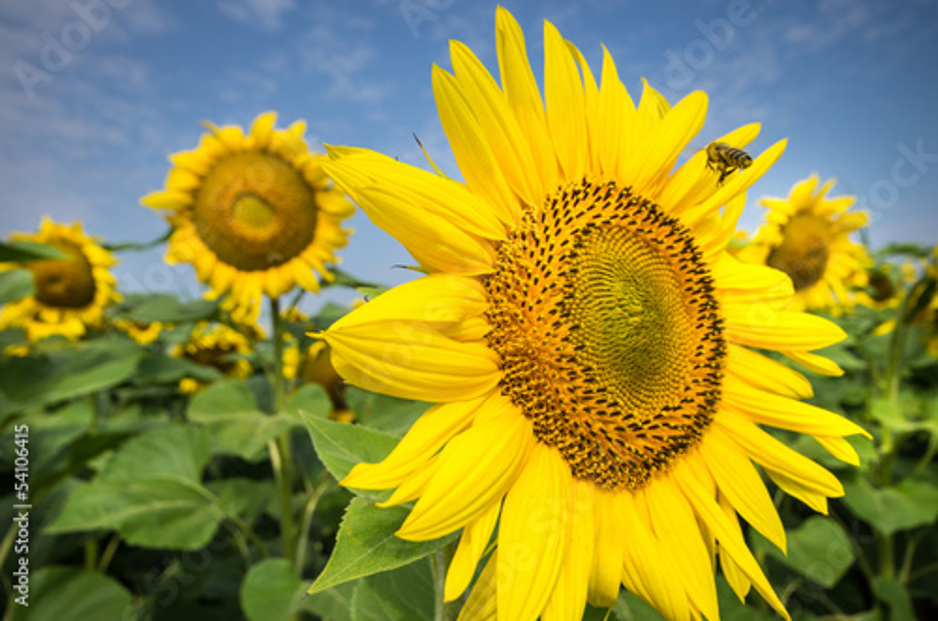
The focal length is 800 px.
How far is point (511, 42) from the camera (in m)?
0.40
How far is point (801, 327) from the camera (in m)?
0.45
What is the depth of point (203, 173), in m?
0.89
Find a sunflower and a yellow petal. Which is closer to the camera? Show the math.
Sunflower: at (252, 214), depth ≈ 86.3 cm
Yellow petal: at (413, 363), depth ≈ 36.8 cm
Comparison: 36.8 < 86.3
Answer: yellow petal
